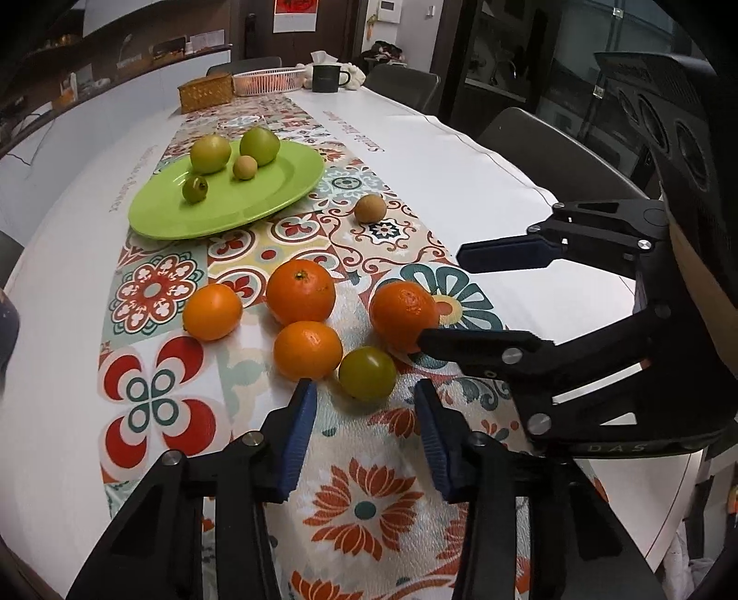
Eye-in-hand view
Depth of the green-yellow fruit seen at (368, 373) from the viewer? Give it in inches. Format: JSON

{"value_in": 5.3}

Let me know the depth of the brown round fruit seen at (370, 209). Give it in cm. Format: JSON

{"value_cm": 22.7}

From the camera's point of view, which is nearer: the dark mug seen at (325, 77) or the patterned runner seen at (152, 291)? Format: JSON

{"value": "patterned runner"}

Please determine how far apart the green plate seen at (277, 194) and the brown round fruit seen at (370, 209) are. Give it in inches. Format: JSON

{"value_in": 3.5}

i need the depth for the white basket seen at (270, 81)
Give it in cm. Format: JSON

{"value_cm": 61.6}

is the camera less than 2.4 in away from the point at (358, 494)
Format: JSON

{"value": false}

